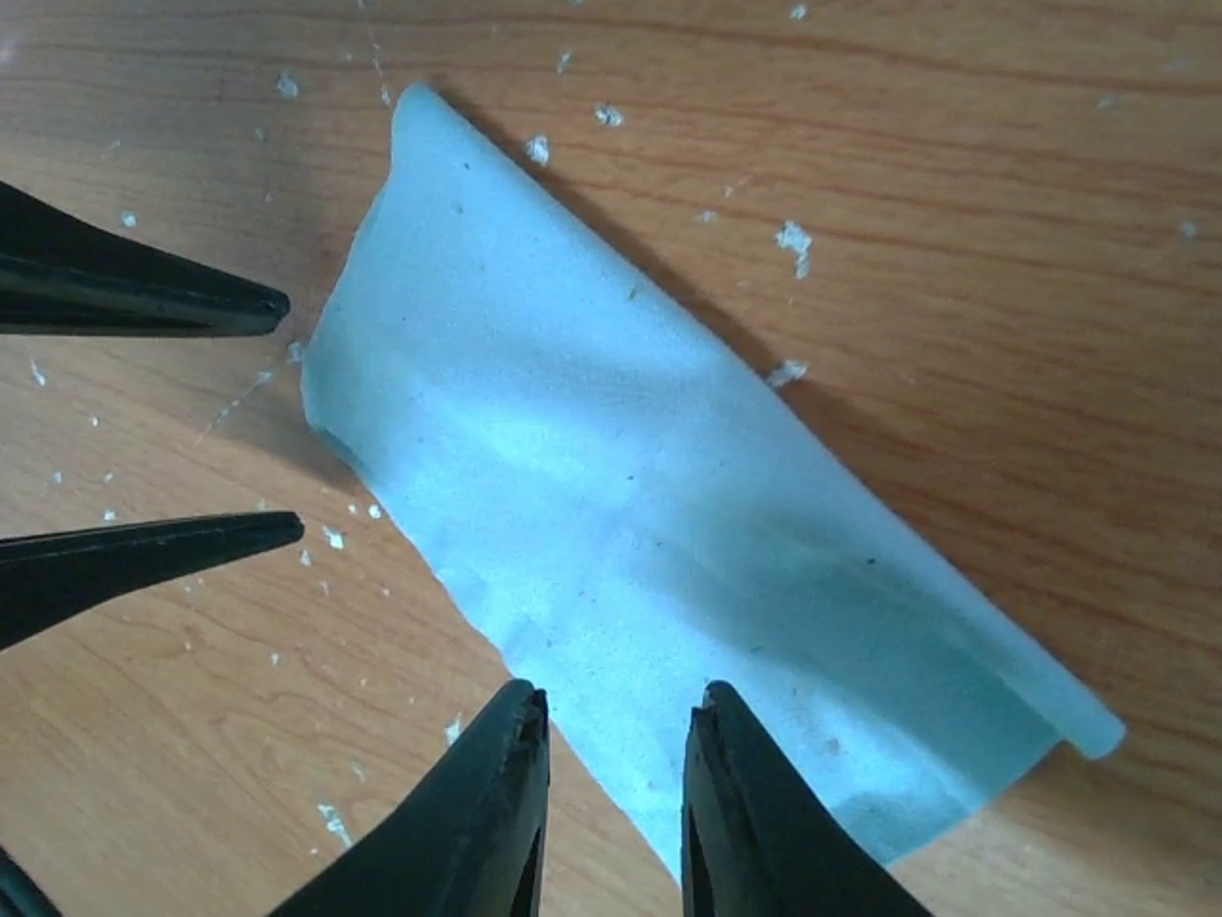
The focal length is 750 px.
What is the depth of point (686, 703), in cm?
11.9
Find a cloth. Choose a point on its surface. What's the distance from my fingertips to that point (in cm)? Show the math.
Where the fingertips would meet: pixel (622, 709), depth ≈ 9.6 cm
Cloth: pixel (617, 501), depth ≈ 12.0 cm
Forward = object depth − fingertip depth = 12.0 − 9.6 = 2.4 cm
Right of the fingertips ≈ 0.0 cm
Down from the fingertips ≈ -2.5 cm
Straight-line distance = √(forward² + right² + down²) = √(2.4² + 0.0² + (-2.5)²) = 3.5 cm
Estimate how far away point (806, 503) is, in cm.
10.2
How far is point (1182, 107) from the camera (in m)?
0.077
